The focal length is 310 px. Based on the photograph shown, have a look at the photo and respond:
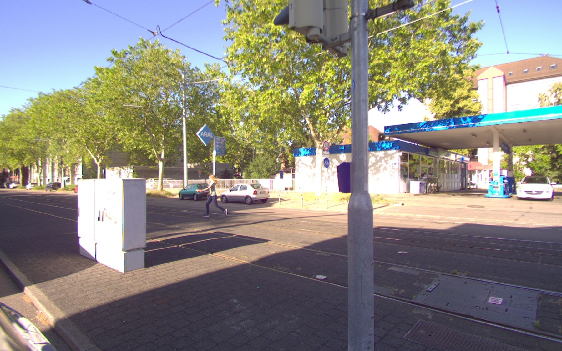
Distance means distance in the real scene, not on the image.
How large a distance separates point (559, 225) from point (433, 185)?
1641cm

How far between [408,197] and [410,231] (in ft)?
45.8

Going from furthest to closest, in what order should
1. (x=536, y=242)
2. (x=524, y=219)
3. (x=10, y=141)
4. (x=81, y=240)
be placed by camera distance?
(x=10, y=141)
(x=524, y=219)
(x=81, y=240)
(x=536, y=242)

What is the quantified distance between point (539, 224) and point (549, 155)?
43.3 m

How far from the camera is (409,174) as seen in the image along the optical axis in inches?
967

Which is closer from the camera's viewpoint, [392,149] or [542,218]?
[542,218]

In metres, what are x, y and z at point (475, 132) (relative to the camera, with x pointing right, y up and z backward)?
(13.93, 3.00, -22.54)

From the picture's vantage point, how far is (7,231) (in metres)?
8.95

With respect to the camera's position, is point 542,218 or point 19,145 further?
point 19,145

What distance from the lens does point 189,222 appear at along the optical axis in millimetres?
10348

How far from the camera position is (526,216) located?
1251 cm

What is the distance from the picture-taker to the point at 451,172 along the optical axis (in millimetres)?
34996

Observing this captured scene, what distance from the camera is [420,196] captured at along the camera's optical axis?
22.0 meters

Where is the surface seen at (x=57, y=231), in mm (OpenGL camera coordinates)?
(-6283, -1545, -8691)

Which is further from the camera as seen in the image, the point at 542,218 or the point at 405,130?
the point at 405,130

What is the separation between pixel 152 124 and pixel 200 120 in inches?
290

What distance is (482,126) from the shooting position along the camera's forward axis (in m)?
20.3

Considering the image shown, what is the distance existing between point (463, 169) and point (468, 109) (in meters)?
11.9

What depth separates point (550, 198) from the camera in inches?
724

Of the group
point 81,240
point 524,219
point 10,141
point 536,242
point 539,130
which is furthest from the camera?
point 10,141

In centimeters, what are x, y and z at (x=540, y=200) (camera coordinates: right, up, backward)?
(1535, -145, -1866)

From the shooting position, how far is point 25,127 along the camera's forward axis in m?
58.1

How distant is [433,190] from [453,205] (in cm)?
1006
